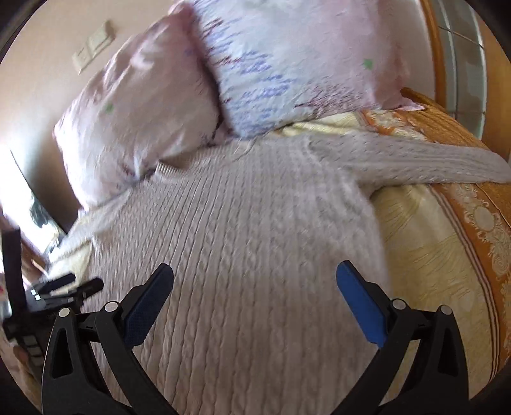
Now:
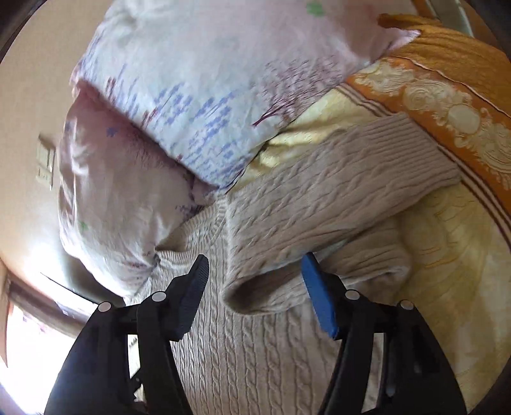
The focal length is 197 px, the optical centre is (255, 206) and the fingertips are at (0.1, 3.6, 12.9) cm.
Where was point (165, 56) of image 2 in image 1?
[272, 34]
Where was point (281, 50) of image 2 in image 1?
[336, 74]
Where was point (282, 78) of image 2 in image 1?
[327, 89]
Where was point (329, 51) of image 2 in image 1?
[361, 89]
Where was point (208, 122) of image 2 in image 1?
[268, 88]
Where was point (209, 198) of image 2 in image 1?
[228, 142]
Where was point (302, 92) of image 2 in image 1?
[333, 103]
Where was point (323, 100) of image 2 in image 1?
[343, 114]
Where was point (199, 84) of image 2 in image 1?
[281, 63]
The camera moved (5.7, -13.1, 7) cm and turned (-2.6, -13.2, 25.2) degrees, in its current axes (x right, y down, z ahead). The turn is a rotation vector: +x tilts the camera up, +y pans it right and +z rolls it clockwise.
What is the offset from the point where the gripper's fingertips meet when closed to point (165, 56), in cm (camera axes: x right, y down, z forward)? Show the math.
In image 1: (272, 34)
Lens distortion: significant, but it mostly cancels in the depth
With the camera's turn undone = (272, 34) rotated by (2.6, 13.2, -25.2) degrees = (237, 17)
Disparity in x = 237 − 165 = 72 px
Pixels from centre = 237 − 255 = -18 px
Depth = (focal length × move right − pixels from centre × move ahead) / disparity = (197 × 5.7 − (-18) × 7) / 72 = (1122.9 − (-126)) / 72 = 1248.9 / 72 = 17.3 cm
Right of the camera ≈ -11.3 cm
Down from the camera ≈ -19.0 cm
From the fingertips = (right, down, depth) − fingertips = (-11.3, -19.0, 17.3) − (0.1, 3.6, 12.9) = (-11.4, -22.6, 4.4) cm
Between the fingers? no
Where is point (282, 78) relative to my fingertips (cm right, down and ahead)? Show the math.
In image 1: (327, 89)
Lens distortion: too large to triangulate
Depth ≈ 19.0 cm
Right of the camera ≈ 3.1 cm
Down from the camera ≈ -14.8 cm
From the fingertips = (right, down, depth) − fingertips = (3.1, -14.8, 19.0) − (0.1, 3.6, 12.9) = (3.0, -18.4, 6.1) cm
Between the fingers? no
